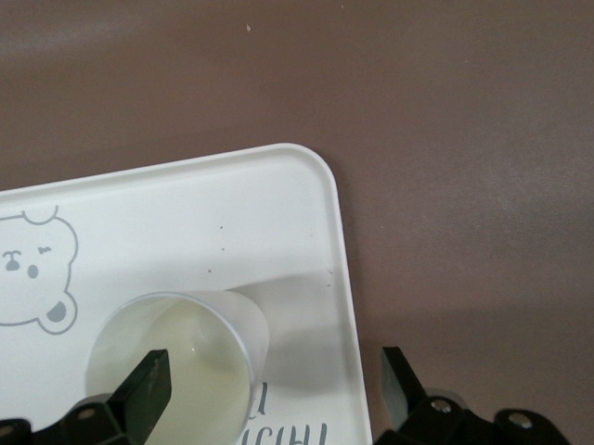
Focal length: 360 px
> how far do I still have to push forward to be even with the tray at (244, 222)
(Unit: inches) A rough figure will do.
Estimated 3 inches.
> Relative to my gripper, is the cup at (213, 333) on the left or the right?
Left, that's it.
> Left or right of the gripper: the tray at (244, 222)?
Easy: left.
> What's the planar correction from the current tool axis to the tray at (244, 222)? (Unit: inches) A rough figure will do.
The gripper should go 1 inch left and 2 inches up.
